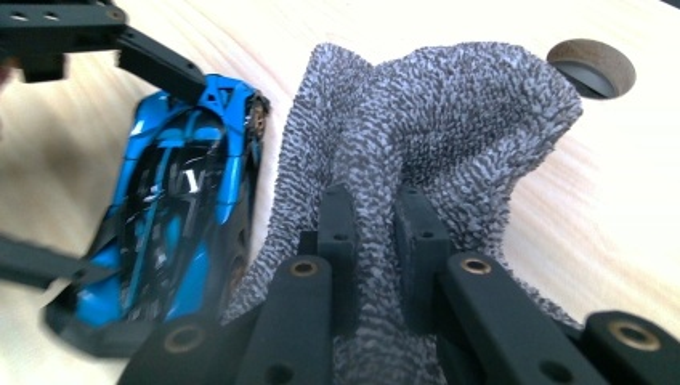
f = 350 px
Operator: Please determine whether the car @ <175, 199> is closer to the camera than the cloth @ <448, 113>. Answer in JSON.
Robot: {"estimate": false}
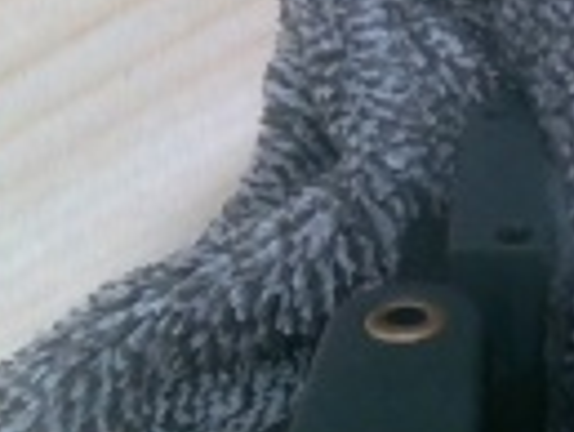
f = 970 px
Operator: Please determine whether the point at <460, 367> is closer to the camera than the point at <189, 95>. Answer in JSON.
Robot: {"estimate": true}
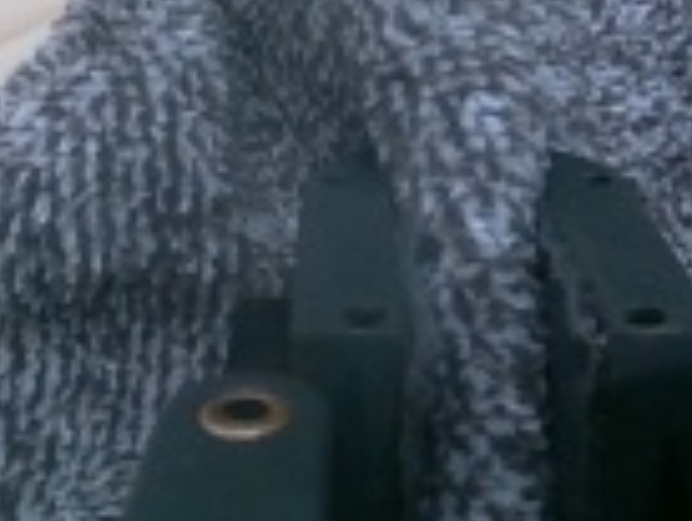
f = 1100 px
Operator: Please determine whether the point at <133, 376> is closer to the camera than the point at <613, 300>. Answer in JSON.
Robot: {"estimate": false}
